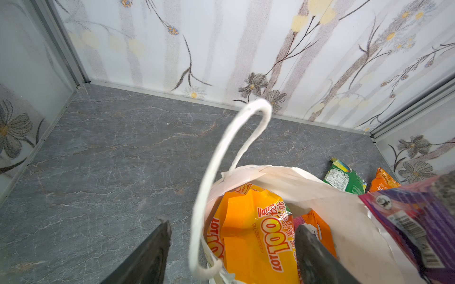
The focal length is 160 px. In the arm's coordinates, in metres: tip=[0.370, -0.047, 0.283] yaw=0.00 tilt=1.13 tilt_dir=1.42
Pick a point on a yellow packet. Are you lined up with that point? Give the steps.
Yellow packet: at (258, 225)
Going straight down, the gripper lands at: (206, 245)
Gap right in the image ≈ 0.073 m
Gap up in the image ≈ 0.026 m
Image right, in the arm's axes = (cos(yaw), sin(yaw)) = (cos(0.00), sin(0.00)) = (1.000, 0.000)
Image up, in the arm's axes = (-sin(yaw), cos(yaw)) = (0.000, 1.000)
Move = gap right · image right + gap up · image up = 0.073 · (1.000, 0.000) + 0.026 · (0.000, 1.000) = (0.073, 0.026) m
New position = tip + move = (0.370, -0.047) + (0.073, 0.026) = (0.443, -0.021) m
Length of the move = √(0.073² + 0.026²) = 0.077 m
Lined up (within 0.02 m)? 0.077 ≥ 0.02, so no
